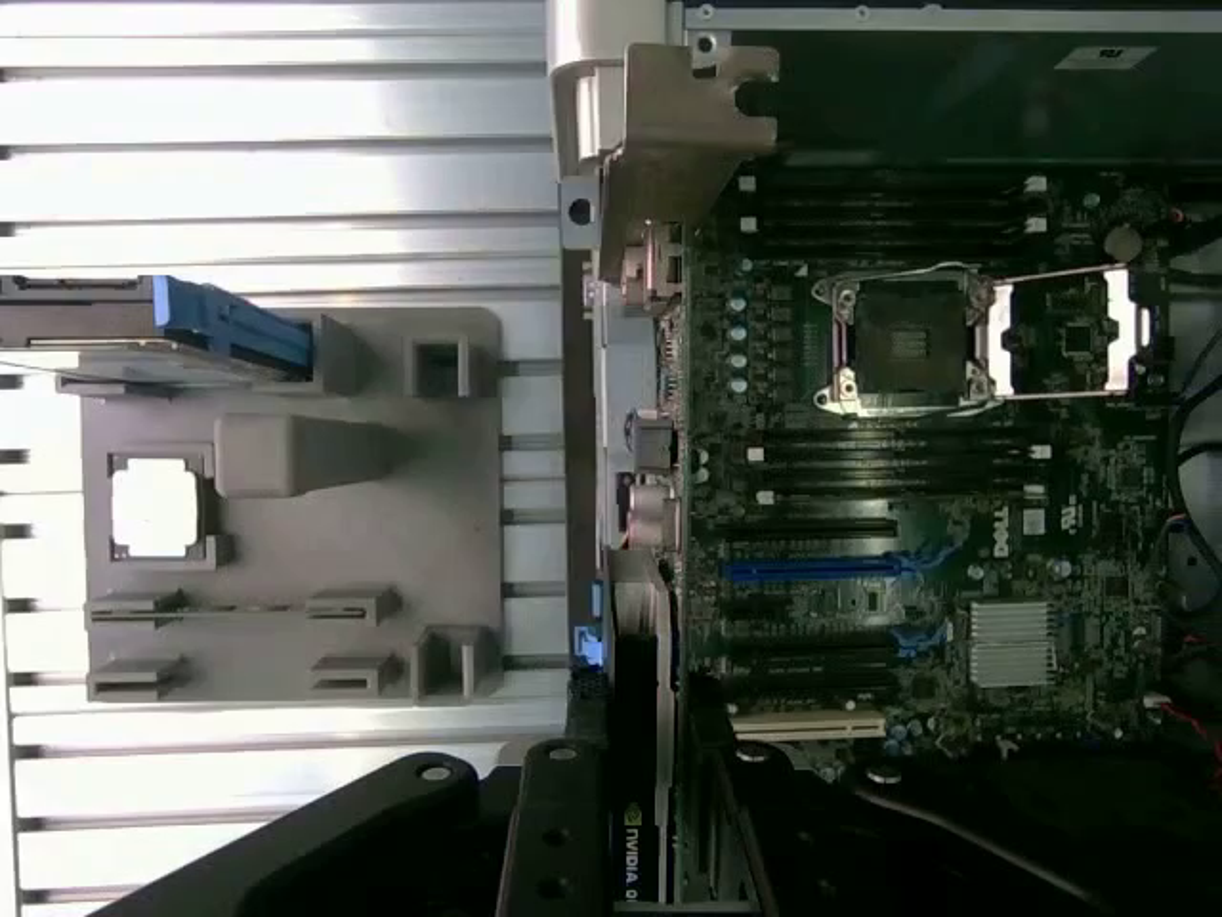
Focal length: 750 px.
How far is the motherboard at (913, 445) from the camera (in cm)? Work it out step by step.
Actual span ≈ 30.2 cm
Opposite edges: (904, 753), (921, 173)
Apparent span = √((921 - 904)² + (753 - 173)²) = 580 px
Distance = focal length · actual span / apparent span = 750 · 30.2 / 580 = 39.1 cm
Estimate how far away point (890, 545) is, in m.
0.393
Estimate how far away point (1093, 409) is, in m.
0.397
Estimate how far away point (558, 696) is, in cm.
40.8
